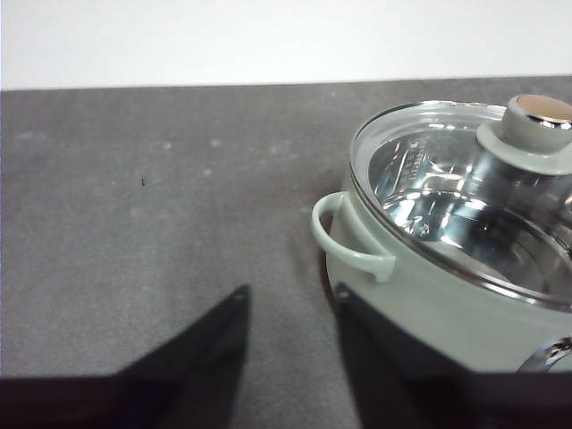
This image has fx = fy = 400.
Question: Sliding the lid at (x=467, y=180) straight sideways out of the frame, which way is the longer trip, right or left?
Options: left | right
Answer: left

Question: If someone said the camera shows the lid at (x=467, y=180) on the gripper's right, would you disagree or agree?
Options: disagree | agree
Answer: agree

